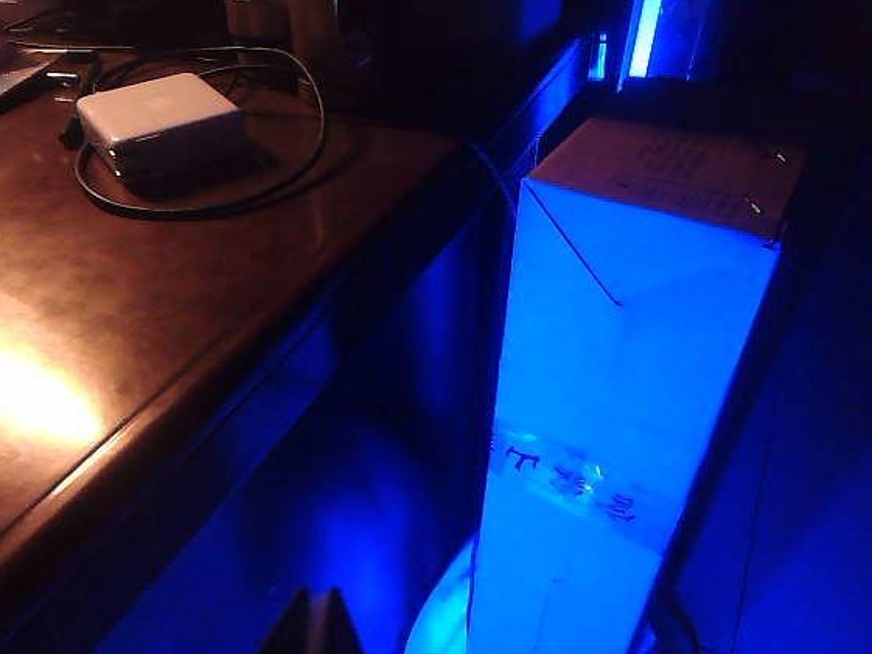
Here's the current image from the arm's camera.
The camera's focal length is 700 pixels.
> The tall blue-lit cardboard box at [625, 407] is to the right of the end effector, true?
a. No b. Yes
b
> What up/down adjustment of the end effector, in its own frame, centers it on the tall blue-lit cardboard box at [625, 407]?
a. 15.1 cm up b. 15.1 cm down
b
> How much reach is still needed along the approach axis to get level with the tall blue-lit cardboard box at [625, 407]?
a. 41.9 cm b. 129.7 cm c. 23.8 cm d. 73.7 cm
c
